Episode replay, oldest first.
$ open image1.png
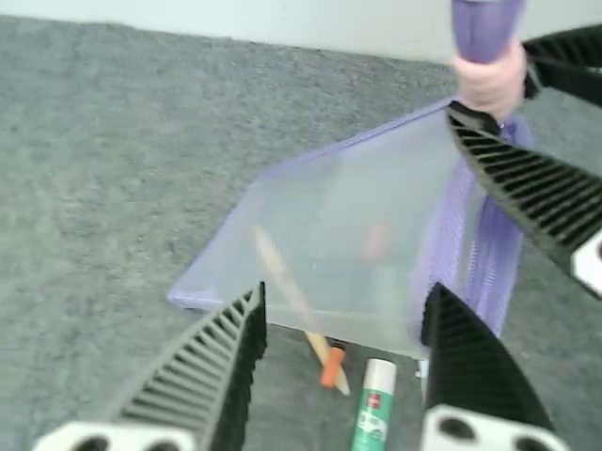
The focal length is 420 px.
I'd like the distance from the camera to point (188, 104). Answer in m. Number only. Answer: 0.384
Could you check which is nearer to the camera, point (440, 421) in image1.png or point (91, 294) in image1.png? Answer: point (440, 421) in image1.png
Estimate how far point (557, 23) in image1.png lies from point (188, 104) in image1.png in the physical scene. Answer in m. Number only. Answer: 0.378
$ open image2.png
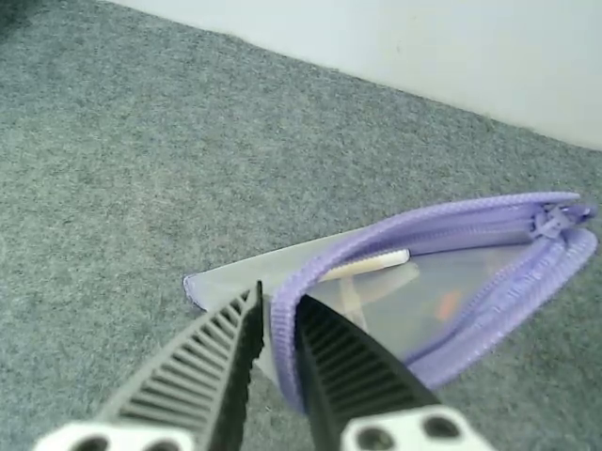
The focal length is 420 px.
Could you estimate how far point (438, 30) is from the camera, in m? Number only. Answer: 0.381
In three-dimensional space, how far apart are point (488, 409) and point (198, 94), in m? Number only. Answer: 0.348
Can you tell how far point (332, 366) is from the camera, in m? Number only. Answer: 0.097
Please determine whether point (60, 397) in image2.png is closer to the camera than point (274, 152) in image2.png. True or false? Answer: True
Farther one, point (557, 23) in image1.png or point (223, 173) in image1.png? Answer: point (557, 23) in image1.png
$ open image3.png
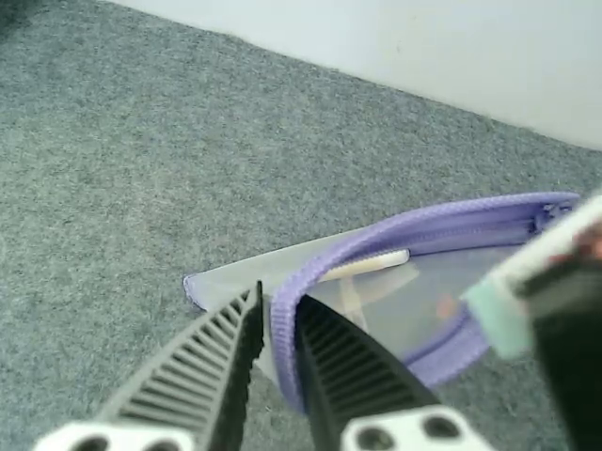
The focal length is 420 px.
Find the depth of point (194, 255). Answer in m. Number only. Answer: 0.315
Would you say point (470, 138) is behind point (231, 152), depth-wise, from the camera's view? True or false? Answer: True
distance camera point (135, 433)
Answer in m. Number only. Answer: 0.073
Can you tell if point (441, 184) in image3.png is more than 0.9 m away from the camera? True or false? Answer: False
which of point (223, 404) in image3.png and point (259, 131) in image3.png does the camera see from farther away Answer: point (259, 131) in image3.png
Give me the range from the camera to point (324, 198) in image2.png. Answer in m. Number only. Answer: 0.362
